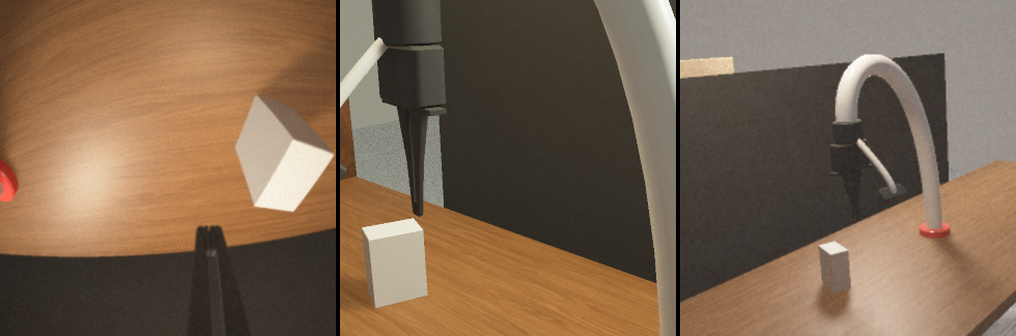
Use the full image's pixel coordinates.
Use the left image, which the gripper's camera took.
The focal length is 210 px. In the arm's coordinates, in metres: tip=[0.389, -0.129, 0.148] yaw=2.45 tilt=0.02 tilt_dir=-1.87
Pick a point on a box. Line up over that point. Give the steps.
Box: at (280, 155)
Going straight down, the gripper lands at: (197, 124)
Gap right in the image ≈ 0.057 m
Gap up in the image ≈ 0.021 m (measured parallel to the ground, though from here the point appears below the landing spot)
Image right, in the arm's axes = (cos(yaw), sin(yaw)) = (cos(2.45), sin(2.45)) = (-0.770, 0.638)
Image up, in the arm's axes = (-sin(yaw), cos(yaw)) = (-0.638, -0.770)
Move = gap right × image right + gap up × image up = 0.057 × (-0.770, 0.638) + 0.021 × (-0.638, -0.770) = (-0.057, 0.020) m
New position = tip + move = (0.389, -0.129) + (-0.057, 0.020) = (0.332, -0.109) m
Length of the move = √((-0.057)² + 0.020²) = 0.060 m
Already lined up (within 0.02 m)? 0.060 ≥ 0.02, so no
